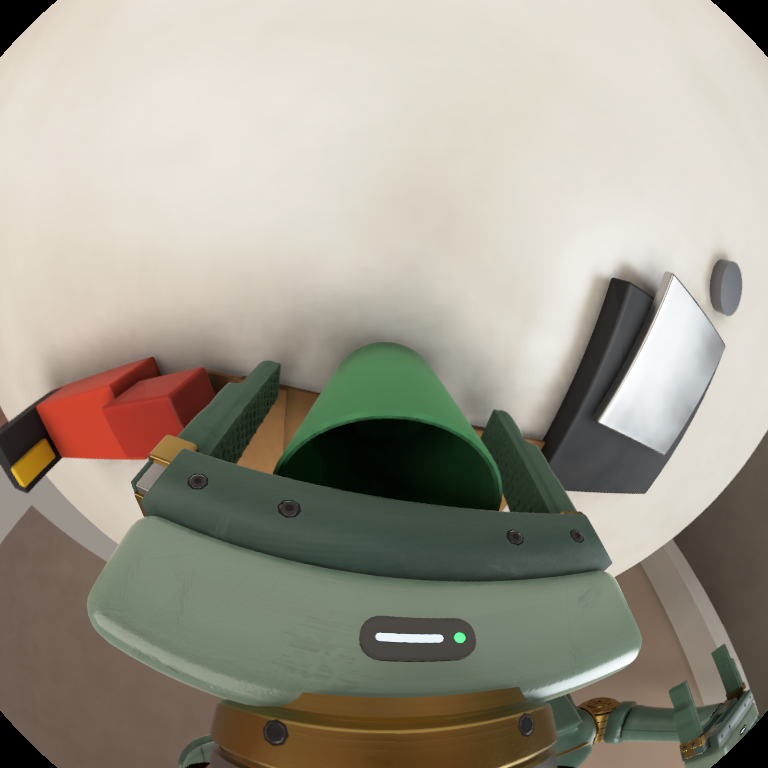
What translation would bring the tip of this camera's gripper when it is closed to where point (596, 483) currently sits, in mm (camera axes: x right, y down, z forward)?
(153, 63, 23)

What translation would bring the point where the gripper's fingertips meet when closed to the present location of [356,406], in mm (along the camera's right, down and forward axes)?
(-8, -5, -81)

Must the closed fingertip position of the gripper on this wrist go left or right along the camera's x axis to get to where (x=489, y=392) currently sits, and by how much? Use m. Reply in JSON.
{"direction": "right", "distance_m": 0.058}

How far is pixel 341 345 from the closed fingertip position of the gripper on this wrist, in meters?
0.038

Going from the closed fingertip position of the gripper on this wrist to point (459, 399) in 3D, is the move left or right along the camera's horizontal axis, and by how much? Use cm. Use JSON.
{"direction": "right", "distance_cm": 4.1}

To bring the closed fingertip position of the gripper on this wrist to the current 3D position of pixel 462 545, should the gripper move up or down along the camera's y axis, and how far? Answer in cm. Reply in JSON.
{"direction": "down", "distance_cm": 2.4}

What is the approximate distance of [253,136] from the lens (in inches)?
4.15

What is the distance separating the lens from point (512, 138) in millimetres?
105

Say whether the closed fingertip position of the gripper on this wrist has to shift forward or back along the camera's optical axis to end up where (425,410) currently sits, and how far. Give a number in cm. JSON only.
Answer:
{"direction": "back", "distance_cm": 8.2}

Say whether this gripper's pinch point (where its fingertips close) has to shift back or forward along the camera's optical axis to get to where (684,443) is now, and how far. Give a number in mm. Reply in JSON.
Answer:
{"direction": "forward", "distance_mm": 34}

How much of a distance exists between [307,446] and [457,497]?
0.059 metres

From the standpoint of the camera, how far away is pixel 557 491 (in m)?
0.097

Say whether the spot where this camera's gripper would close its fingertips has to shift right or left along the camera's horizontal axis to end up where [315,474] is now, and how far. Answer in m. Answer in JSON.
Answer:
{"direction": "left", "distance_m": 0.028}

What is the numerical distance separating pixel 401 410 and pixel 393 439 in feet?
0.324

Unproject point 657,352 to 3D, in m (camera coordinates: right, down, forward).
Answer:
(0.157, -0.018, 0.124)

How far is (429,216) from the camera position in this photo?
126 mm

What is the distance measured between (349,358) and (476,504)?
83mm

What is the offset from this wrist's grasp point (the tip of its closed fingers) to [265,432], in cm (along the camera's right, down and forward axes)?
(-7.2, 1.9, 1.9)

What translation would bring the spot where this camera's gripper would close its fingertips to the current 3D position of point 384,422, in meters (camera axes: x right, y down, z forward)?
(-0.001, 0.010, 0.007)

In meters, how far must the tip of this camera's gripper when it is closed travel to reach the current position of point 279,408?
0.061
